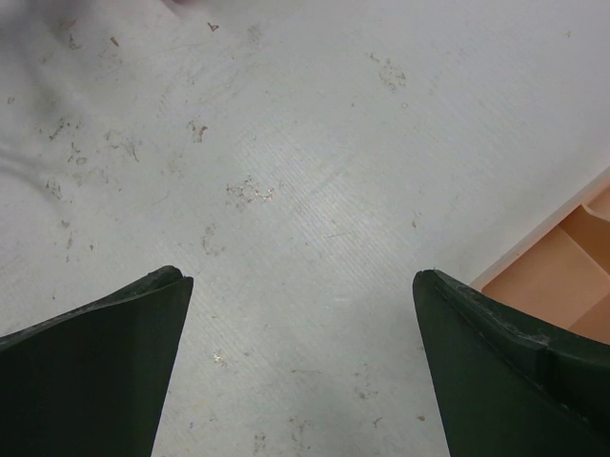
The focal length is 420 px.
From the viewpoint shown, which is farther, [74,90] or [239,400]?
[74,90]

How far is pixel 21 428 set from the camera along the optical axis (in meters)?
0.063

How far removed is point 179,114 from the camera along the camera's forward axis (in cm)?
34.5

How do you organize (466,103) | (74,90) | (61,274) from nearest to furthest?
(466,103)
(61,274)
(74,90)

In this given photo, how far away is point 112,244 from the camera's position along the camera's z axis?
1.094ft

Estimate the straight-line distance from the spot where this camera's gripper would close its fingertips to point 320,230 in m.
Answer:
0.161

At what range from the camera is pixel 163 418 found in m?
0.302

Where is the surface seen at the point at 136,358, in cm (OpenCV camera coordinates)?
(-4.3, 3.3, 10.5)

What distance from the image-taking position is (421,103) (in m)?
0.314

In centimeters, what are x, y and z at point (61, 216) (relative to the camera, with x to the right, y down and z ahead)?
(-20.4, -1.0, 34.5)

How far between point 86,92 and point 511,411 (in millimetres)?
399

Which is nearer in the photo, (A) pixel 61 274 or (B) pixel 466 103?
(B) pixel 466 103

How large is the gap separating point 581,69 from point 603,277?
15.2 centimetres

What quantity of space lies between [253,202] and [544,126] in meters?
0.222

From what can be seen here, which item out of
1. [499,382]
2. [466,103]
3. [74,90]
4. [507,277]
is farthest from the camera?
[74,90]

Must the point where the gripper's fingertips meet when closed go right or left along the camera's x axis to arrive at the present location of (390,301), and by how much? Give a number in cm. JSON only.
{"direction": "right", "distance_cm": 6.2}

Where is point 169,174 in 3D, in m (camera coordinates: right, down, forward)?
(-0.110, -0.044, 0.337)

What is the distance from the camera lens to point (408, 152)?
30.9 centimetres

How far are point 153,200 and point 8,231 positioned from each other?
135mm

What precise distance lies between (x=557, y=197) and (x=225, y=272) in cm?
24.5

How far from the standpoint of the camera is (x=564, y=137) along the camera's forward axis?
29.3 cm

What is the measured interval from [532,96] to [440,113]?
0.067 meters

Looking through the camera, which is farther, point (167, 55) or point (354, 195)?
point (167, 55)

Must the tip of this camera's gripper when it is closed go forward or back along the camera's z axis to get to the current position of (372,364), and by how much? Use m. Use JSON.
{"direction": "forward", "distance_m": 0.137}

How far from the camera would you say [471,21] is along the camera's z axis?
1.049ft

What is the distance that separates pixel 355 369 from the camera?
0.288m

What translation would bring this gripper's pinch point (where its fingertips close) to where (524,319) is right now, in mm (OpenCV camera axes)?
(53, 3, -54)
